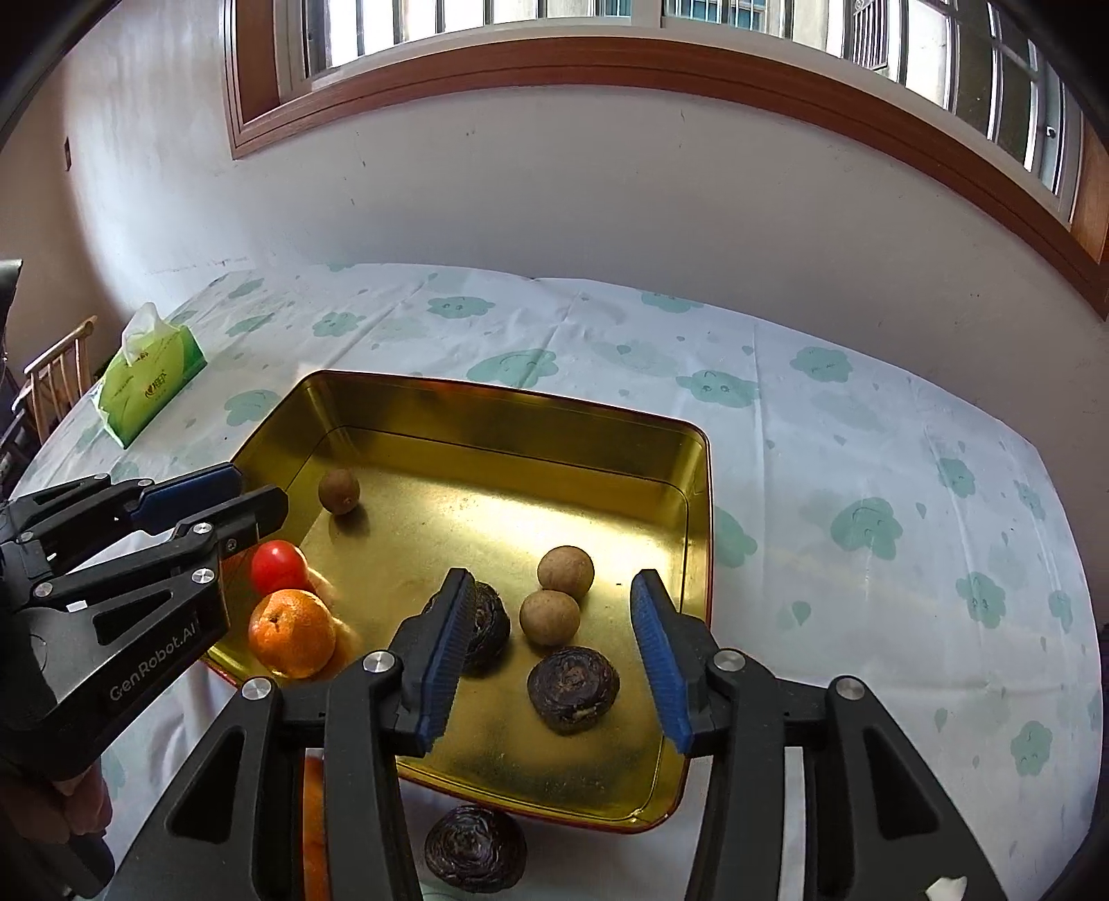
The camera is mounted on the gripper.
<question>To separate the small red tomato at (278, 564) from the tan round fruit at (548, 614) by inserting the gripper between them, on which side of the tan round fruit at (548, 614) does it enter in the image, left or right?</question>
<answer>Left.</answer>
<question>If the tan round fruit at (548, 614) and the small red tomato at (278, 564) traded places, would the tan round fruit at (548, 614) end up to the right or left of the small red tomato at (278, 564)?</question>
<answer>Left.</answer>
